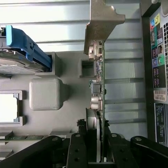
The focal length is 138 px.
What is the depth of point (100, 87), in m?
0.137
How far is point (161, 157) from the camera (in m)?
0.084
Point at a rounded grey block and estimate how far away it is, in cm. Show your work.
Position in the image: (45, 94)
Opposite edges: (49, 77), (49, 110)
Apparent size = 110 - 77 = 33 px
Actual size ≈ 2.9 cm
Distance from the camera = focal length · actual size / apparent size = 138 · 2.9 / 33 = 12.1 cm
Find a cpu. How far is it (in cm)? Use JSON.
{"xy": [6, 108], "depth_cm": 24.4}
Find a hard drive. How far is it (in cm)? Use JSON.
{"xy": [8, 66], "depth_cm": 16.5}
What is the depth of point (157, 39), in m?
0.232
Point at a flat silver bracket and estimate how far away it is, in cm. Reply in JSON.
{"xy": [101, 20], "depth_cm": 9.4}
